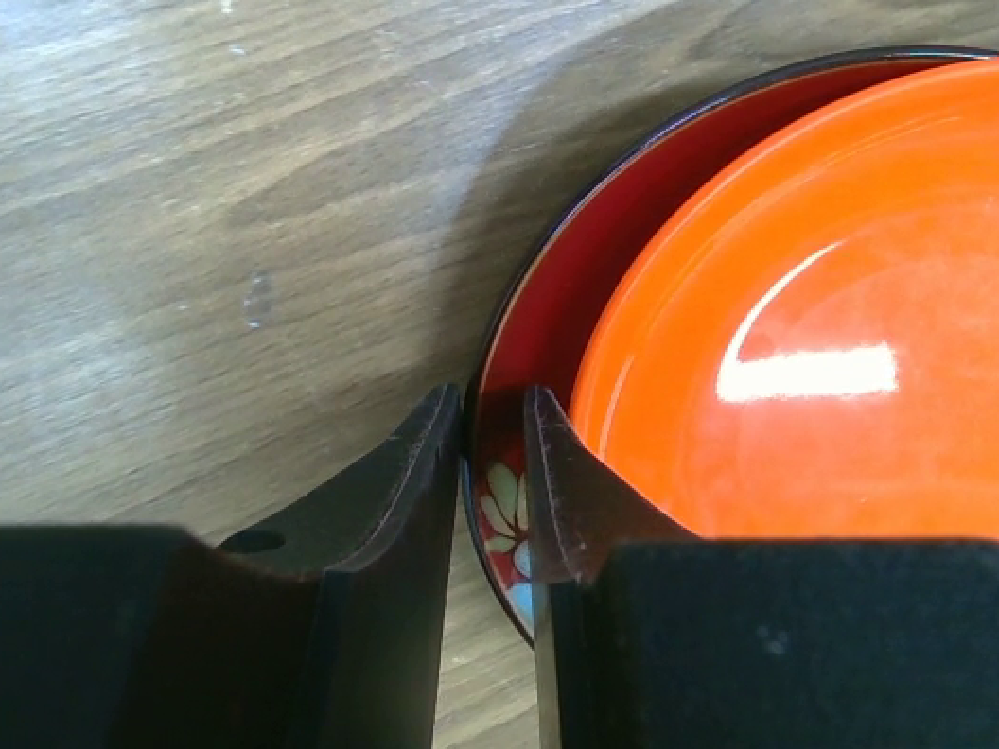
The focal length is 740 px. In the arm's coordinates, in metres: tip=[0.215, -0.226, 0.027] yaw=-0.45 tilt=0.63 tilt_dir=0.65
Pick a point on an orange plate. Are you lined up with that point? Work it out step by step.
Orange plate: pixel (863, 341)
Going straight down, the gripper lands at: (489, 405)
Gap right in the image ≈ 0.077 m
Gap up in the image ≈ 0.011 m
Image right, in the arm's axes = (cos(yaw), sin(yaw)) = (cos(-0.45), sin(-0.45)) = (0.900, -0.435)
Image up, in the arm's axes = (-sin(yaw), cos(yaw)) = (0.435, 0.900)
Move = gap right × image right + gap up × image up = 0.077 × (0.900, -0.435) + 0.011 × (0.435, 0.900) = (0.074, -0.024) m
Target = tip + move = (0.215, -0.226) + (0.074, -0.024) = (0.289, -0.250) m
Length of the move = √(0.074² + (-0.024)²) = 0.078 m
Lined up (within 0.02 m)? 0.078 ≥ 0.02, so no
